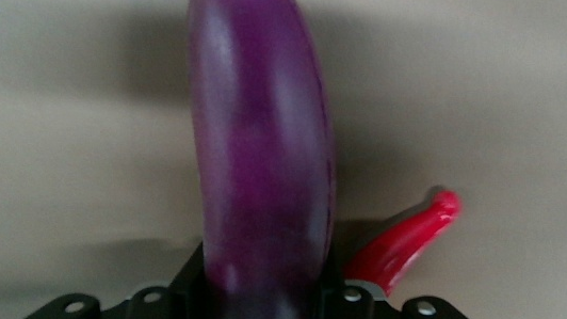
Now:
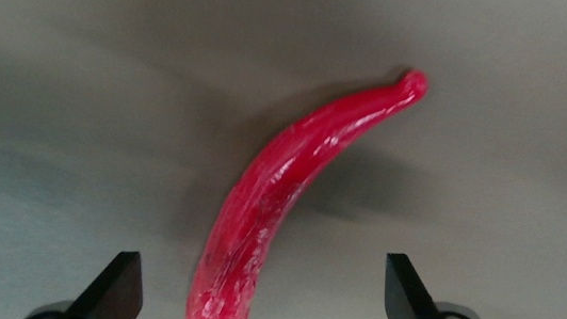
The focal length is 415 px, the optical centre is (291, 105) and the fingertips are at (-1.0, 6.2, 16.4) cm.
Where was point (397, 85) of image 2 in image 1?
[434, 208]
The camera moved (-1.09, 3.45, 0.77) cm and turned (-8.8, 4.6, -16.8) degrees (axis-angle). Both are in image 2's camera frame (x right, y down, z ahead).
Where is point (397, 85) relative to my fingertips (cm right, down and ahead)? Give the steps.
Match in image 1: (434, 208)
Lens distortion: small
Without the rotation = (434, 208) rotated by (8.8, -4.6, 16.8) degrees = (370, 172)
Disparity in y = 172 - 85 = 87 px
Pixels from centre = 172 - 105 = 67 px
Depth = (focal length × move down - pixels from centre × move ahead) / disparity = (415 × 3.45 - 67 × 0.77) / 87 = (1431.75 - 51.59) / 87 = 1380.16 / 87 = 15.9 cm
Right of the camera = (x - centre x) × depth / focal length = (397 - 291) × 15.9 / 415 = 4.1 cm
Down from the camera = (y - centre y) × depth / focal length = (85 - 105) × 15.9 / 415 = -0.8 cm
Offset = (right, down, depth) - fingertips = (4.1, -0.8, 15.9) - (-1.0, 6.2, 16.4) = (5.1, -7.0, -0.5) cm
Between the fingers? no
